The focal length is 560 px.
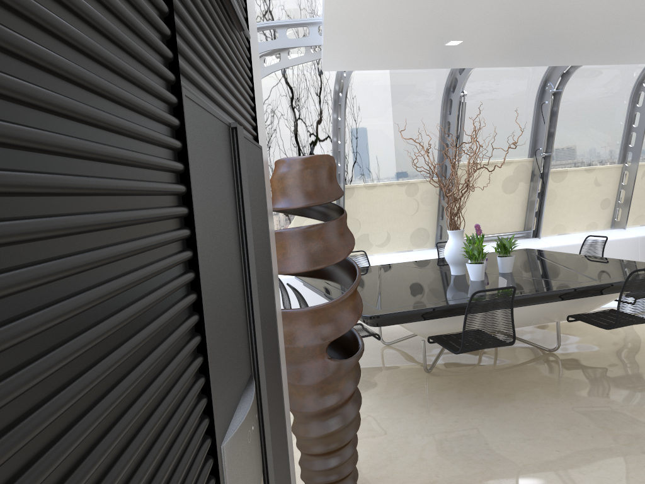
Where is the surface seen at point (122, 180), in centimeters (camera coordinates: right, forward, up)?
(-19, 54, 6)

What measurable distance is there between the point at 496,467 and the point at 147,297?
123 inches

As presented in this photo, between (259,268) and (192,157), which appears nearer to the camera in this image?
(192,157)

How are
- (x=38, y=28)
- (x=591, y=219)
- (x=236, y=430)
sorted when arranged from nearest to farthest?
(x=38, y=28) < (x=236, y=430) < (x=591, y=219)

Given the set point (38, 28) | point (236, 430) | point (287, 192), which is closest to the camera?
point (38, 28)

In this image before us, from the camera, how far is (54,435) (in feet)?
1.27

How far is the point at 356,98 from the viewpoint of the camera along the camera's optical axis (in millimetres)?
7176

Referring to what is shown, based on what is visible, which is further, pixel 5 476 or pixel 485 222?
pixel 485 222

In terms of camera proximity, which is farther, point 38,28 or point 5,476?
point 38,28

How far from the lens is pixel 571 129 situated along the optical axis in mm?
8217

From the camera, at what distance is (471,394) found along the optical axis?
433cm

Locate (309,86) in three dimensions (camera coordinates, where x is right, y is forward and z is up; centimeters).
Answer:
(-16, 690, 192)

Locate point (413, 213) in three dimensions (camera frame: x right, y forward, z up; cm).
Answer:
(129, 792, 41)

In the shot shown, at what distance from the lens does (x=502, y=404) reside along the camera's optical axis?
161 inches

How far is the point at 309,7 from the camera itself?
4.83 meters

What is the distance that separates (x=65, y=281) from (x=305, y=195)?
2.28 metres

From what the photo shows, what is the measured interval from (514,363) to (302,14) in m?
3.66

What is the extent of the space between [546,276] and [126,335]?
4.87 m

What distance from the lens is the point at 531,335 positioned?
5829mm

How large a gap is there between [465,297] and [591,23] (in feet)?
8.62

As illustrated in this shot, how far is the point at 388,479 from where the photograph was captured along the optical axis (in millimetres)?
3159

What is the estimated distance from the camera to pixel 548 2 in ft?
13.5

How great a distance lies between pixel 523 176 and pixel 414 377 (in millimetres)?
4533
